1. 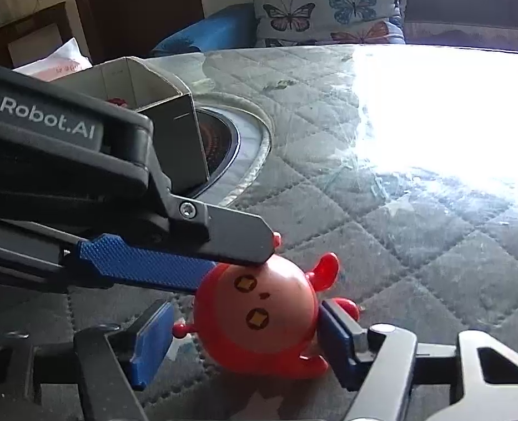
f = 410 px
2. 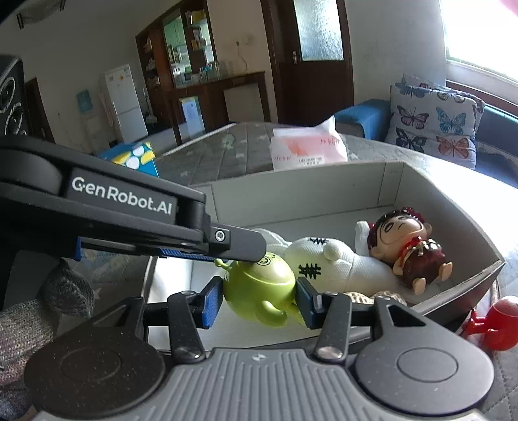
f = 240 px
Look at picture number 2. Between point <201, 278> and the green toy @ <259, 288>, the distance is 13.0 cm.
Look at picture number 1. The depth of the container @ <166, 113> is 26.1 cm.
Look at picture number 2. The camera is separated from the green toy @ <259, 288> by 12.1 cm.
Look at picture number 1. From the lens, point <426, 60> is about 46.0 cm away.
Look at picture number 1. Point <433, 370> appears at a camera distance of 8.5 cm.
